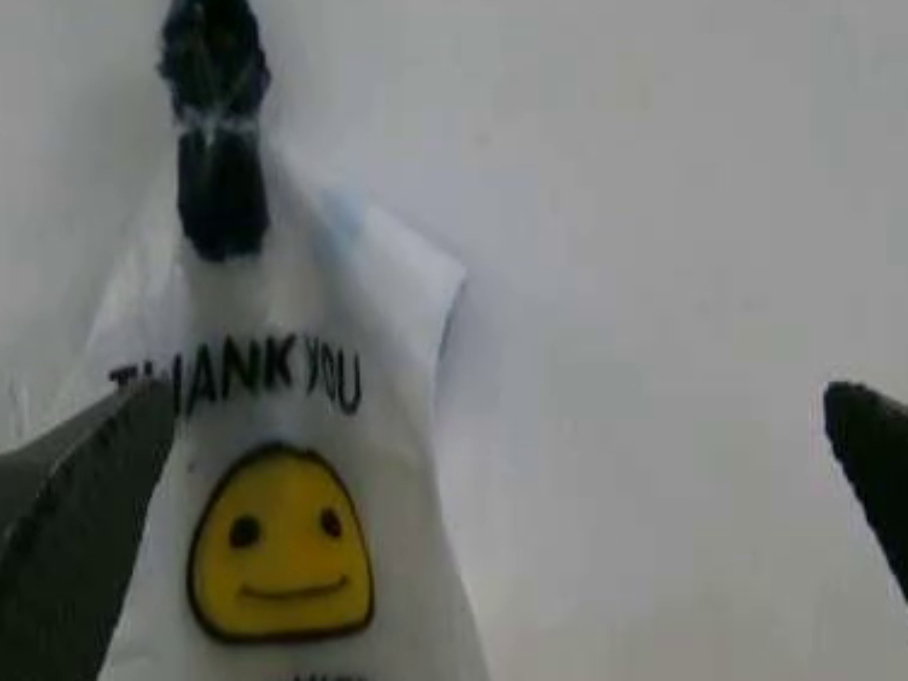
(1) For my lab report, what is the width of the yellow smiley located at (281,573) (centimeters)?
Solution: 9.1 centimeters
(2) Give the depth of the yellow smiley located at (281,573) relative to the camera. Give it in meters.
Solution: 0.430 meters
